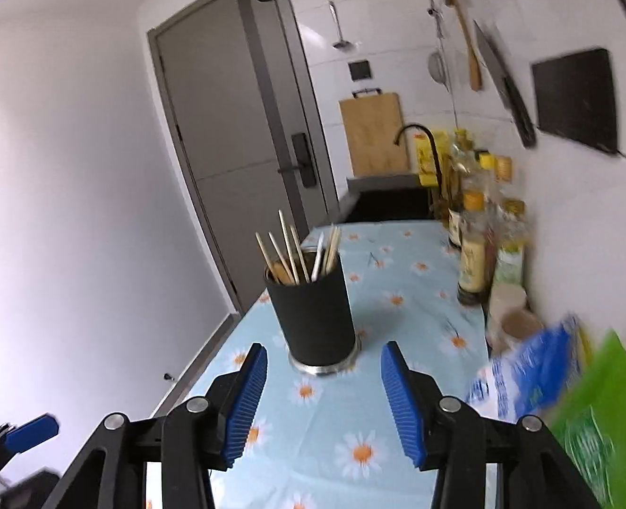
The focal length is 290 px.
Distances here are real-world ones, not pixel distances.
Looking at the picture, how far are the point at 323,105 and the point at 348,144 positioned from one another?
8.77 inches

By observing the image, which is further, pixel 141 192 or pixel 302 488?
pixel 141 192

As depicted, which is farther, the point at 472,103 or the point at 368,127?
the point at 368,127

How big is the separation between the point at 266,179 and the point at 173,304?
94.4cm

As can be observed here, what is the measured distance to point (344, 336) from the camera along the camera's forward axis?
399 mm

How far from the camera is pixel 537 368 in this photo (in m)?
0.203

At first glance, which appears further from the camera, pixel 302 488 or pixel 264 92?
pixel 264 92

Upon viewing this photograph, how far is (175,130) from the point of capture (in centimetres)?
152.8

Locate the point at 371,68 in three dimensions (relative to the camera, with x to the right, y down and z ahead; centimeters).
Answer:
(24.2, -81.4, 105.3)

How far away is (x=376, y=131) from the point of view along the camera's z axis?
1181mm

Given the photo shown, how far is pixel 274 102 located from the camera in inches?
50.94

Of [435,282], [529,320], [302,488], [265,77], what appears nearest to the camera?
[302,488]

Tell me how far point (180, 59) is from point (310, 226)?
129.1cm

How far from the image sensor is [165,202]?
160.6 cm

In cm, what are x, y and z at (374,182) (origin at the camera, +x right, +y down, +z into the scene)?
(27.9, -33.2, 127.6)

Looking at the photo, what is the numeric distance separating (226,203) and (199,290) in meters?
0.623

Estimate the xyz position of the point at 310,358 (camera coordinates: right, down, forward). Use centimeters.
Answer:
(-0.4, 14.9, 40.1)

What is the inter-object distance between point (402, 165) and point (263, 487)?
4.131ft

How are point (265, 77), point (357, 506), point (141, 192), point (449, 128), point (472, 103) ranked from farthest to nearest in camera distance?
point (141, 192) > point (265, 77) > point (449, 128) > point (472, 103) > point (357, 506)

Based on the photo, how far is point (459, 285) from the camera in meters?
0.468

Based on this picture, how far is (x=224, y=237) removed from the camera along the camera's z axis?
1.826 m

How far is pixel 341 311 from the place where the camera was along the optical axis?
15.12 inches

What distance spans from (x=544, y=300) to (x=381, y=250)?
46.3cm
